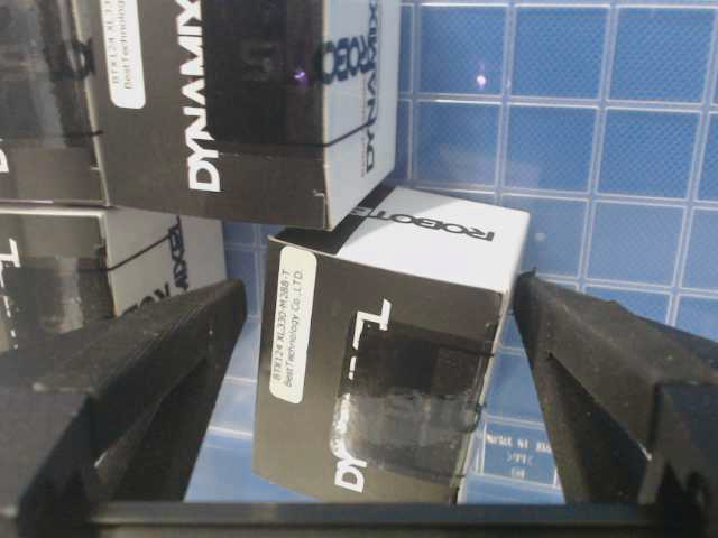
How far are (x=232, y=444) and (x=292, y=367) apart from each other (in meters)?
0.09

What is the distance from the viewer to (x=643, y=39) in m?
0.16

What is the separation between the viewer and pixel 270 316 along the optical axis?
0.15 metres

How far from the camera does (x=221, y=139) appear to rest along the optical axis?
0.450ft

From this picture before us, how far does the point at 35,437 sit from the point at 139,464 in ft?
0.14

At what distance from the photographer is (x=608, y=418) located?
12.4cm

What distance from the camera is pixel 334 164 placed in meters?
0.14

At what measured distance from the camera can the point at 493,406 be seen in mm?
203

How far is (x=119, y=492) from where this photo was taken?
0.12 metres

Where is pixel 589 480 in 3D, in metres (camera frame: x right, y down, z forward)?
(0.039, 0.034, 0.122)

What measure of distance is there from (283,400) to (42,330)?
5.9 cm

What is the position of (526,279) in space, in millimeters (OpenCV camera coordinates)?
(37, 0, 158)

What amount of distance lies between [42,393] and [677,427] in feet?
0.25

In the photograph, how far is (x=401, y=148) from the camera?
0.18 metres

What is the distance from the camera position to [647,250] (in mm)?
175

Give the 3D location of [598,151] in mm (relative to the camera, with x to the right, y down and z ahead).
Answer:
(57, -30, 170)

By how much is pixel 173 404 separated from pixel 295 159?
49 mm

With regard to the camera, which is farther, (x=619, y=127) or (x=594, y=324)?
(x=619, y=127)

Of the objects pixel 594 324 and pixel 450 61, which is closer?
pixel 594 324

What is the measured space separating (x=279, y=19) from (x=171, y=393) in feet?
0.22
